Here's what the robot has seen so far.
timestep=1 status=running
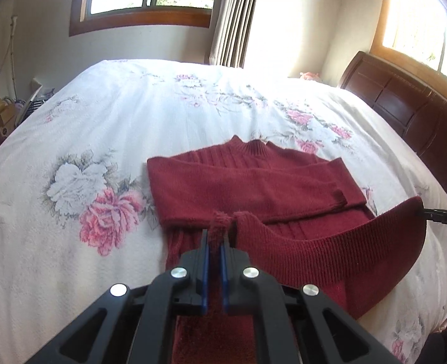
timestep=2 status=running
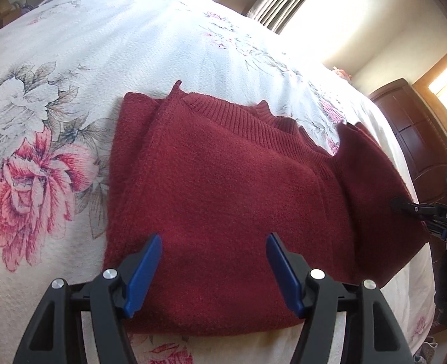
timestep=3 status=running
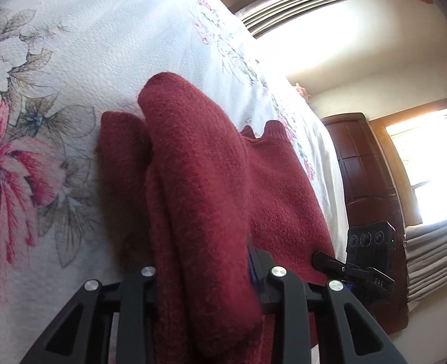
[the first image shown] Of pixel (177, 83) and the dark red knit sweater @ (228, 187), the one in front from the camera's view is the dark red knit sweater @ (228, 187).
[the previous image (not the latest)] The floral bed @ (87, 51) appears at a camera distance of 20 cm.
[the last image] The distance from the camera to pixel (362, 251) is 20 cm.
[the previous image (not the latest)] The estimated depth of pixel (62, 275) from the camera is 9 cm.
